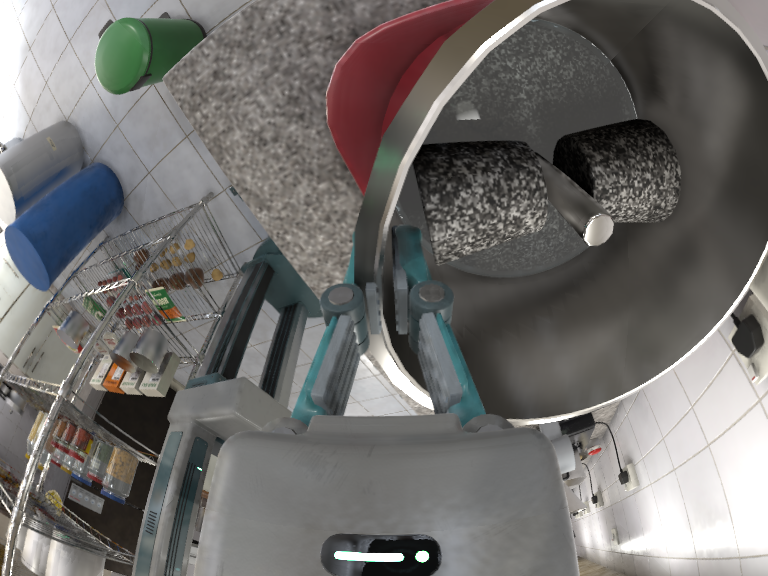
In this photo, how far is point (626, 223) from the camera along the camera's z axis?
0.242 m

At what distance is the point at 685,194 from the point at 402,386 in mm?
269

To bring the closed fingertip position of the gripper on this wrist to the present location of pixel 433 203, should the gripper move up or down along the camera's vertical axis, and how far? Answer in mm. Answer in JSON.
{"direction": "up", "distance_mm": 39}

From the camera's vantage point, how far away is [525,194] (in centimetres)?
17.4

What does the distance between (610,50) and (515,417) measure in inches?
11.30

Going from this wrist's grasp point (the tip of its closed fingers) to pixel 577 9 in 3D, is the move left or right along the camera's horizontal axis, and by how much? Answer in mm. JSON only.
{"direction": "right", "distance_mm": 105}

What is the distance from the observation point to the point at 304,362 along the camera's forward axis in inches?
78.57

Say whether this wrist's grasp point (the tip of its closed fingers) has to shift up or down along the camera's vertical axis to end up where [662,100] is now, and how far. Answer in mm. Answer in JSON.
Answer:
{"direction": "up", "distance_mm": 132}

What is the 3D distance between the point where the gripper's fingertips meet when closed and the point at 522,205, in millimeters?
103

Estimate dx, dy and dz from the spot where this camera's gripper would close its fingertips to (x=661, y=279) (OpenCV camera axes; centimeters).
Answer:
(23.7, 0.3, 5.8)

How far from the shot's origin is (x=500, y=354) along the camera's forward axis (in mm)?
233

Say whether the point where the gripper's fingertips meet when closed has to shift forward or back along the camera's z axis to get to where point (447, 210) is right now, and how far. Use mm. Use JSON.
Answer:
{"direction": "forward", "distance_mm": 41}

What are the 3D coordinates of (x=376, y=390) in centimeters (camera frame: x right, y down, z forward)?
(-5.5, 75.7, 222.0)

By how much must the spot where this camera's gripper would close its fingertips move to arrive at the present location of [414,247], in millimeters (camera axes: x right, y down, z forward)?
(11, -6, -12)

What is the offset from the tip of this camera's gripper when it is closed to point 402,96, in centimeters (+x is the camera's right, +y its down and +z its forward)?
(0.7, -8.6, -0.1)

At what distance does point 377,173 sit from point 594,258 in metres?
0.289

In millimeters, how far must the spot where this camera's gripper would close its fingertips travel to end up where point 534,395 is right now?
160

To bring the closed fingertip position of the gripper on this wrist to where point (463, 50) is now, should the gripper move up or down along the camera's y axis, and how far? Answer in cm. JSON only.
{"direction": "up", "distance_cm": 4.8}

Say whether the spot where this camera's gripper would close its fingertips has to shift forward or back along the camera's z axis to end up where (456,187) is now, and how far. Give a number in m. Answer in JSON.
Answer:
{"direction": "forward", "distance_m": 0.038}

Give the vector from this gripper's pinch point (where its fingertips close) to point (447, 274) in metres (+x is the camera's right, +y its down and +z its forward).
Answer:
(0.057, -0.003, 0.150)
